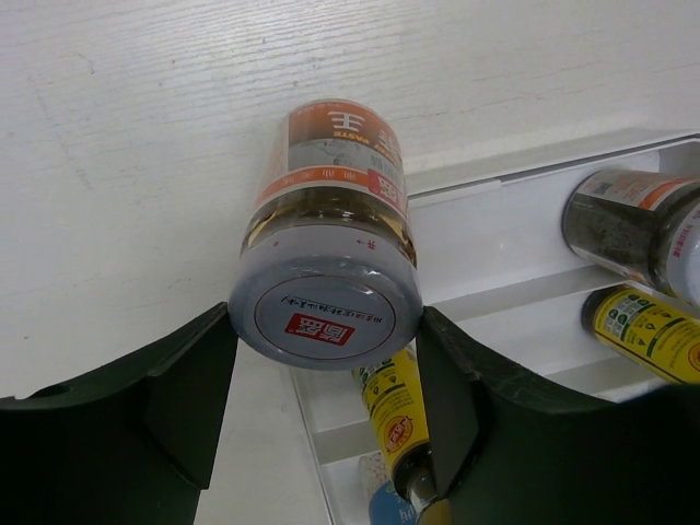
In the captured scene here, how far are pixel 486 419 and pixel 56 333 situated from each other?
287mm

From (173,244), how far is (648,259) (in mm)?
262

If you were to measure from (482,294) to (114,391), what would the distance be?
0.837 ft

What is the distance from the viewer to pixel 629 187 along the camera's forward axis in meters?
0.24

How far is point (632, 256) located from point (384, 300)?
0.17m

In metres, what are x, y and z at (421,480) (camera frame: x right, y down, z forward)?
(0.034, 0.092, 0.183)

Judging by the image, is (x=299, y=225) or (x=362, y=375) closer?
(x=299, y=225)

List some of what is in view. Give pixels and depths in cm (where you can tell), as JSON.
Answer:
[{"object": "white divided tray", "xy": [525, 181]}, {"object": "squat red-marked jar", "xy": [334, 197], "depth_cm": 13.2}]

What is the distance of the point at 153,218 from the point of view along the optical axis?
0.26 meters

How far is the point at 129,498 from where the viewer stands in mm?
78

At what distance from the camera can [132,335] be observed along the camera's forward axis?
27.8 cm

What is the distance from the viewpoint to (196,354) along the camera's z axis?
4.24 inches

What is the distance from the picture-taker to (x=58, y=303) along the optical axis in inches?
10.45

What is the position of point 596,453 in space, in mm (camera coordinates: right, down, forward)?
(28, 20, 46)

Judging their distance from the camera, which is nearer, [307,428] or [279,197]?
[279,197]

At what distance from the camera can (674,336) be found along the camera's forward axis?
0.790 feet

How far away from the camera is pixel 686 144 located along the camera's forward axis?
26.1 cm

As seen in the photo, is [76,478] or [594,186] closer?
[76,478]
